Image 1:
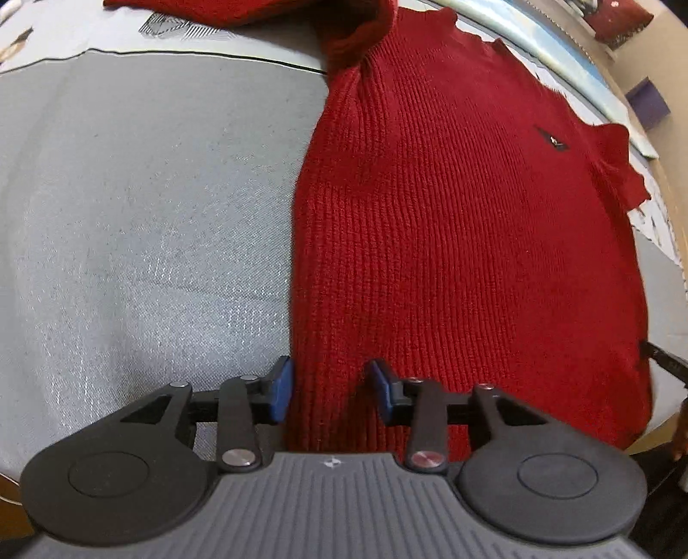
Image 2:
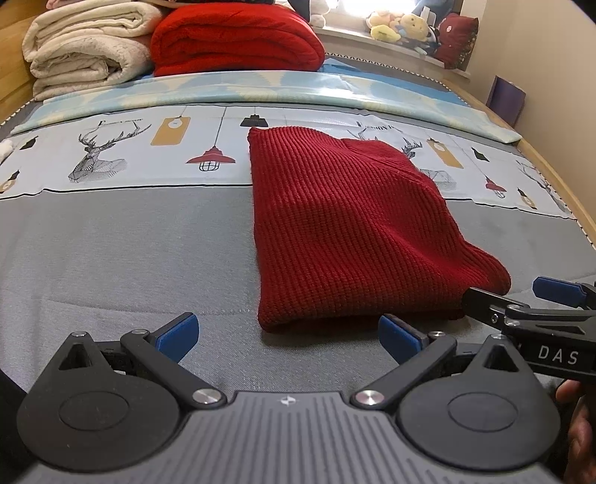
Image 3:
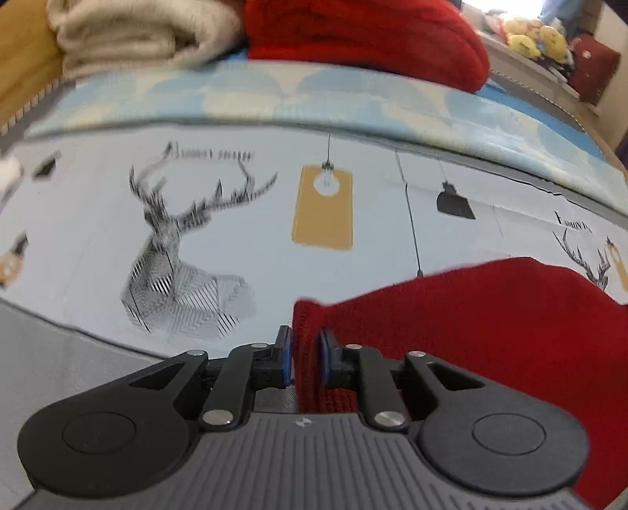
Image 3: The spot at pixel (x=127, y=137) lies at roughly 36.0 centimeters from the camera.
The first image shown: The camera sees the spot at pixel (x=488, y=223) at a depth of 20.2 centimeters.
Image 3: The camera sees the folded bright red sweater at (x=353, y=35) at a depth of 46.4 centimeters.
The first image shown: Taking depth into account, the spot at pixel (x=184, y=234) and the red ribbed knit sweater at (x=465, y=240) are 16.3 centimeters apart.
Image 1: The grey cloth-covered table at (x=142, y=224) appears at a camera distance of 13.5 centimeters.
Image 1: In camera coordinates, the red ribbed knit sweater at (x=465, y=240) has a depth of 19.0 centimeters.
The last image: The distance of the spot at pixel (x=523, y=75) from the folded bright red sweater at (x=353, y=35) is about 93.7 centimeters.
